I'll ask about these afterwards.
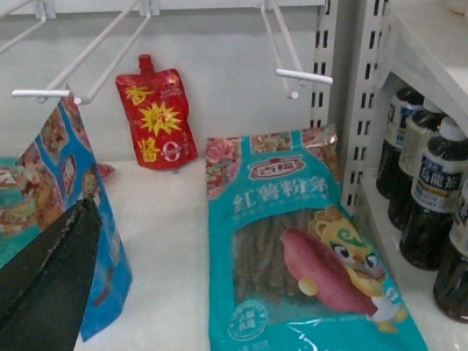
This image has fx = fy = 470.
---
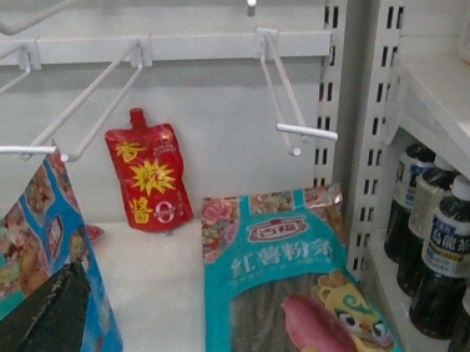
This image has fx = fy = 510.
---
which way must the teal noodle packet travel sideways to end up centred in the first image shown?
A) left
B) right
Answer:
A
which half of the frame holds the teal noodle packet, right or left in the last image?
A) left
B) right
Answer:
B
